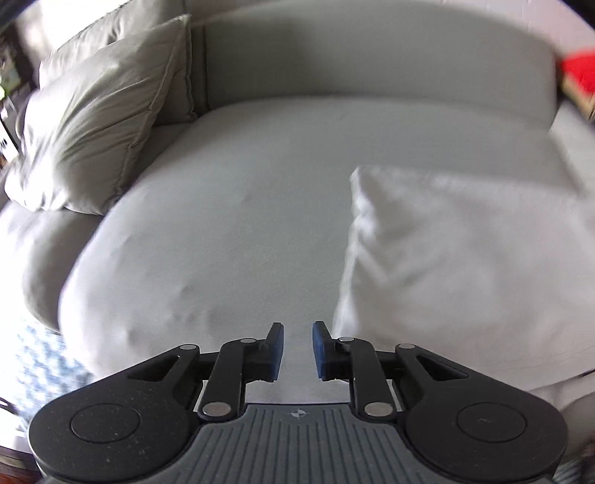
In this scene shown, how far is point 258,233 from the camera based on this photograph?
0.33 meters

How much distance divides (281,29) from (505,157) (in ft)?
1.83

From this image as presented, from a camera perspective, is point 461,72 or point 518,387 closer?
point 518,387

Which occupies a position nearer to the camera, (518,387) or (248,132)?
(518,387)

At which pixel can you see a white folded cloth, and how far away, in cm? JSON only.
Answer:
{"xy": [457, 256], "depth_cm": 25.9}

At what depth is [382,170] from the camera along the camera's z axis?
375 mm

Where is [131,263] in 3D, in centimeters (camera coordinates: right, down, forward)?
(-23.2, 0.1, 32.9)

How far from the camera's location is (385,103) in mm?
520

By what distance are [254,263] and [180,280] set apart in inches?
3.51

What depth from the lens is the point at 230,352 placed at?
0.09m

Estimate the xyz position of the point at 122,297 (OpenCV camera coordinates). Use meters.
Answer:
(-0.224, 0.043, 0.295)

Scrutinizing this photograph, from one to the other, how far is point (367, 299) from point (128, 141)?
535 mm

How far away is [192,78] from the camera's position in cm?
58.1

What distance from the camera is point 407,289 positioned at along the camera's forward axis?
23.9 cm

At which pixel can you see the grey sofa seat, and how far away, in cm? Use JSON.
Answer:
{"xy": [238, 208], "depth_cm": 36.4}

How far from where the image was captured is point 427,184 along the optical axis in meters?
0.35

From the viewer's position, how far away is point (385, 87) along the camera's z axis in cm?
50.7

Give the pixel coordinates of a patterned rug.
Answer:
[40, 365]

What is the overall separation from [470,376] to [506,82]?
0.69m

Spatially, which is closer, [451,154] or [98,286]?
[98,286]

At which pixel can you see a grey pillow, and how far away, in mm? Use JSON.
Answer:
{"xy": [100, 111], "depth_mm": 423}
